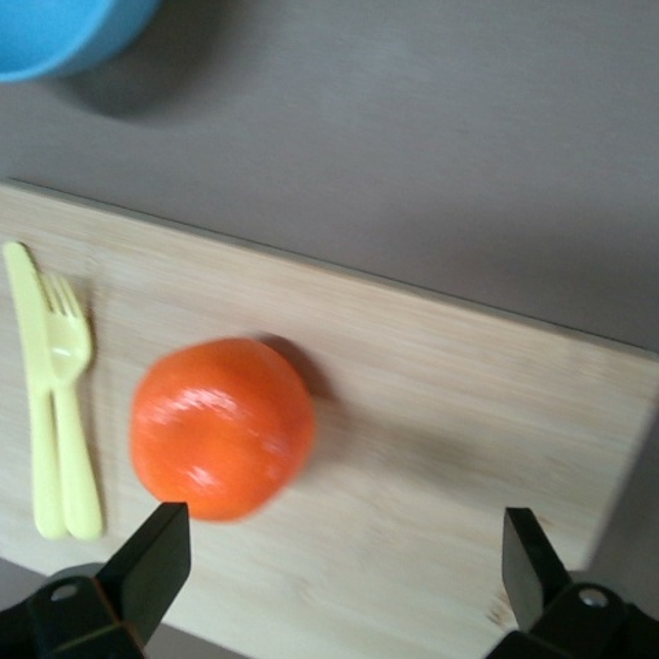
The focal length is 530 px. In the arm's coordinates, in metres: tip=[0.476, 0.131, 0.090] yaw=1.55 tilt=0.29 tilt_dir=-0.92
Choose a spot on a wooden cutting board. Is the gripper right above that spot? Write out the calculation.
Wooden cutting board: pixel (459, 427)
Spot straight below the gripper: (400, 422)
Offset right in the image ≈ 0.027 m
Offset up in the image ≈ 0.001 m
Image right, in the arm's axes = (cos(yaw), sin(yaw)) = (cos(1.55), sin(1.55)) = (0.021, 1.000)
Image up, in the arm's axes = (-sin(yaw), cos(yaw)) = (-1.000, 0.021)
Move = offset right × image right + offset up × image up = 0.027 × (0.021, 1.000) + 0.001 × (-1.000, 0.021) = (0.000, 0.027) m
New position = tip + move = (0.476, 0.131) + (0.000, 0.027) = (0.476, 0.158) m
Distance to move = √(0.000² + 0.027²) = 0.027 m
Lined up (within 0.02 m)? 0.027 ≥ 0.02, so no
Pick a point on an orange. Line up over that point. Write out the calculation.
Orange: pixel (221, 430)
Spot straight below the gripper: (400, 422)
Offset right in the image ≈ -0.057 m
Offset up in the image ≈ 0.017 m
Image right, in the arm's axes = (cos(yaw), sin(yaw)) = (cos(1.55), sin(1.55)) = (0.021, 1.000)
Image up, in the arm's axes = (-sin(yaw), cos(yaw)) = (-1.000, 0.021)
Move = offset right × image right + offset up × image up = -0.057 × (0.021, 1.000) + 0.017 × (-1.000, 0.021) = (-0.018, -0.057) m
New position = tip + move = (0.476, 0.131) + (-0.018, -0.057) = (0.458, 0.074) m
Distance to move = √((-0.018)² + (-0.057)²) = 0.060 m
Lined up before moving (within 0.02 m)? 0.060 ≥ 0.02, so no
